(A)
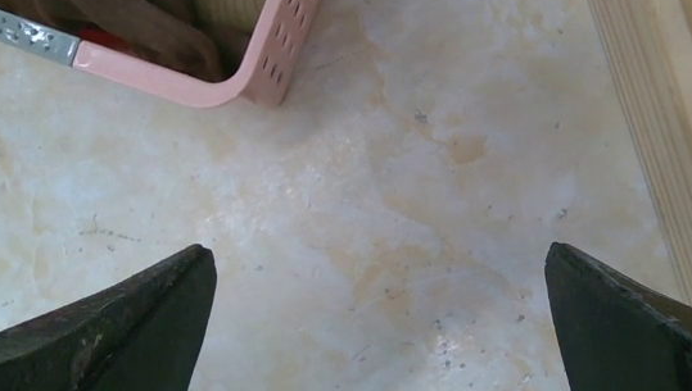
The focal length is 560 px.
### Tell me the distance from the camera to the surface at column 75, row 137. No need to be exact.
Around 30 centimeters

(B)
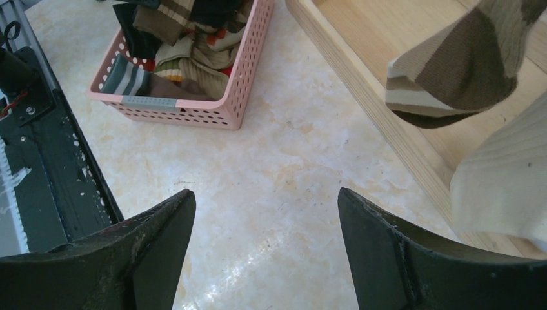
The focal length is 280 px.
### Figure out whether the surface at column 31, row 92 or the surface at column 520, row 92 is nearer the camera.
The surface at column 520, row 92

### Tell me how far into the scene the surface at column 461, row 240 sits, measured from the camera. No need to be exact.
Around 30 centimeters

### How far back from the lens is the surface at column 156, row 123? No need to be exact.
Around 44 centimeters

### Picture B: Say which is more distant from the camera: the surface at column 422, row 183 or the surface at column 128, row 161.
The surface at column 128, row 161

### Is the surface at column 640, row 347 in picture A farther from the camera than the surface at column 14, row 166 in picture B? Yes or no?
No

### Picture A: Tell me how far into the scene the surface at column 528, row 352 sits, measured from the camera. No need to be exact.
Around 27 centimeters

